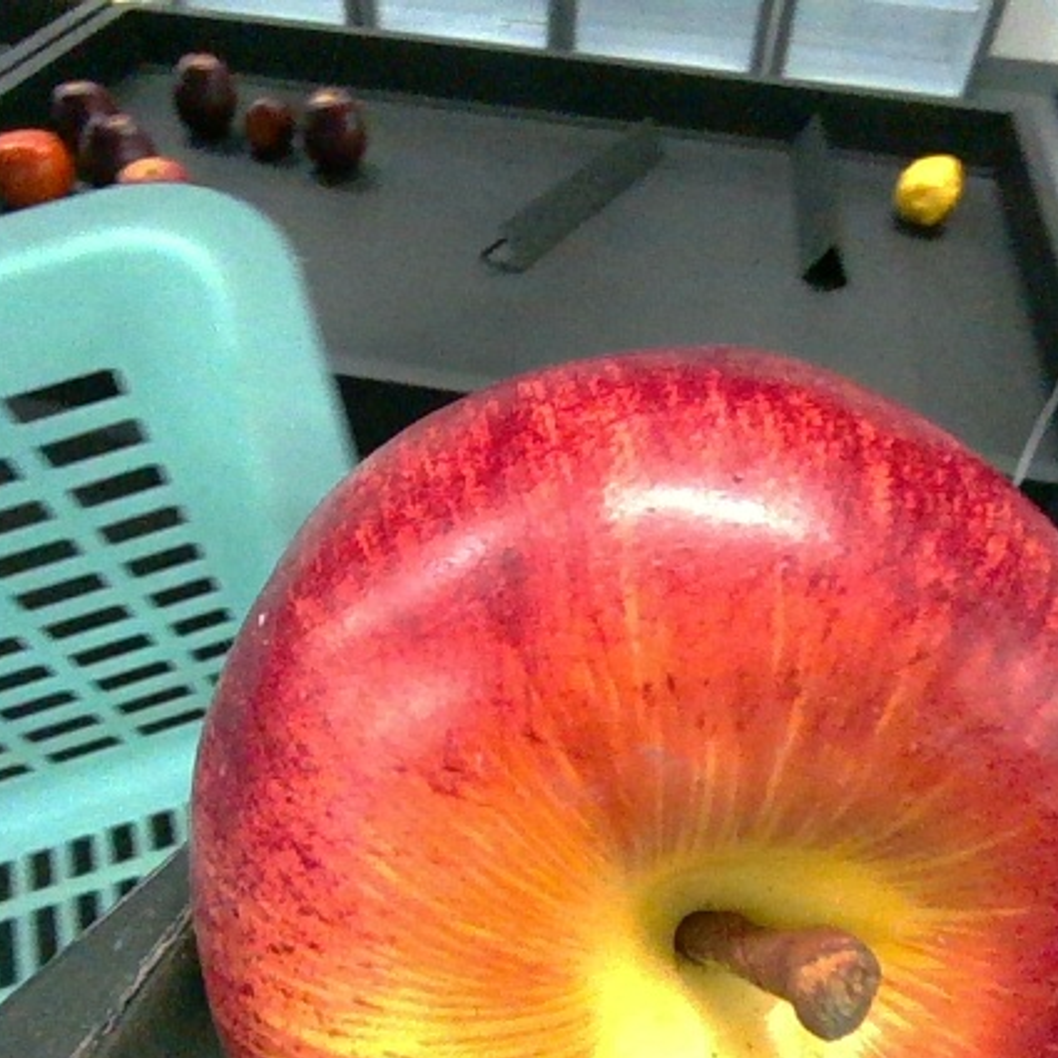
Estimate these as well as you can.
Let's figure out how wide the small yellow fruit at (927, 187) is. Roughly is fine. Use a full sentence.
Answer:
To fit around the small yellow fruit at (927, 187), the fingers should spread 7 centimetres.
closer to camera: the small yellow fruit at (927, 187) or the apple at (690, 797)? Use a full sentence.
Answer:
Out of the small yellow fruit at (927, 187) and the apple at (690, 797), closest to the camera is the apple.
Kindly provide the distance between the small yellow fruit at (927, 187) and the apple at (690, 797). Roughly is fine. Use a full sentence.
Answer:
The direct distance between the small yellow fruit at (927, 187) and the apple at (690, 797) works out to 119 centimetres.
